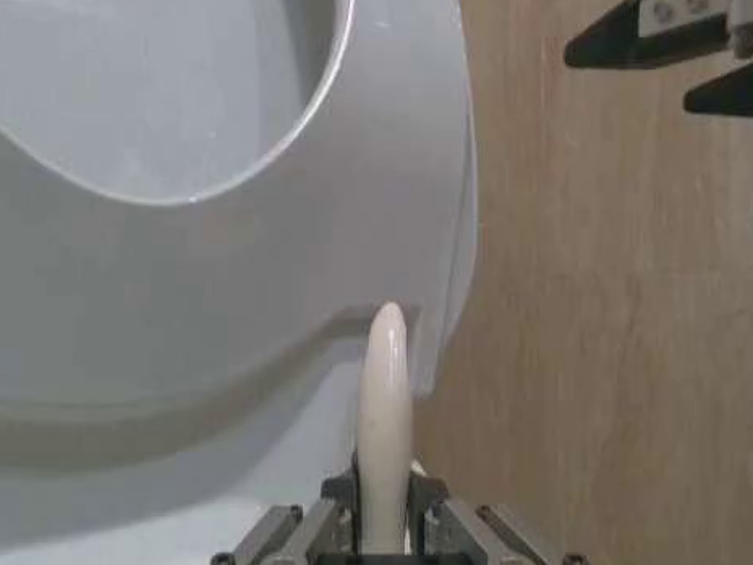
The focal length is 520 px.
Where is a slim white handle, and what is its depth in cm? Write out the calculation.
Location: (384, 412)
Edges: (358, 429), (410, 429)
Size in the image = 410 - 358 = 52 px
Physical size ≈ 2.0 cm
Distance = focal length * physical size / size in the image = 520 * 2.0 / 52 = 20.0 cm
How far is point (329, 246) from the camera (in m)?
0.247
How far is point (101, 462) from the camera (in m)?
0.220
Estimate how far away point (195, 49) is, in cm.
26.3
